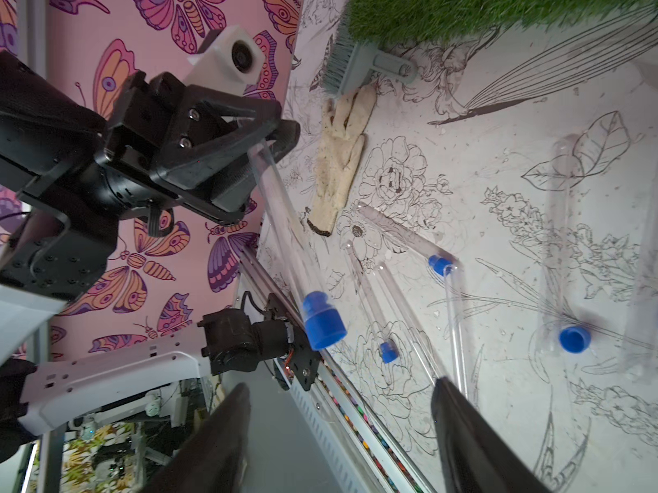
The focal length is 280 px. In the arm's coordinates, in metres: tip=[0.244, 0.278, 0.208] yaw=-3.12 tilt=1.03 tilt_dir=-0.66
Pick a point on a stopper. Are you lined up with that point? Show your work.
Stopper: pixel (324, 319)
Going straight down, the gripper lands at: (545, 331)
Error right in the image: about -0.019 m
Error up in the image: about 0.022 m
Image right, in the arm's axes = (cos(yaw), sin(yaw)) = (cos(-3.12), sin(-3.12)) = (-1.000, -0.022)
Image up, in the arm's axes = (-sin(yaw), cos(yaw)) = (0.022, -1.000)
Move = error right * image right + error up * image up = -0.019 * (-1.000, -0.022) + 0.022 * (0.022, -1.000) = (0.019, -0.022) m
New position = tip + move = (0.244, 0.278) + (0.019, -0.022) = (0.263, 0.256) m
Length of the move = sqrt(0.019^2 + (-0.022)^2) = 0.029 m
Lined up (within 0.02 m)? 0.029 >= 0.02, so no
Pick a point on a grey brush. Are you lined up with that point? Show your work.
Grey brush: pixel (355, 64)
Going straight down, the gripper lands at: (545, 331)
Error right in the image: about -0.205 m
Error up in the image: about 0.320 m
Image right, in the arm's axes = (cos(yaw), sin(yaw)) = (cos(-3.12), sin(-3.12)) = (-1.000, -0.022)
Image up, in the arm's axes = (-sin(yaw), cos(yaw)) = (0.022, -1.000)
Move = error right * image right + error up * image up = -0.205 * (-1.000, -0.022) + 0.320 * (0.022, -1.000) = (0.212, -0.315) m
New position = tip + move = (0.244, 0.278) + (0.212, -0.315) = (0.456, -0.037) m
Length of the move = sqrt(0.212^2 + (-0.315)^2) = 0.380 m
Lined up (within 0.02 m)? 0.380 >= 0.02, so no
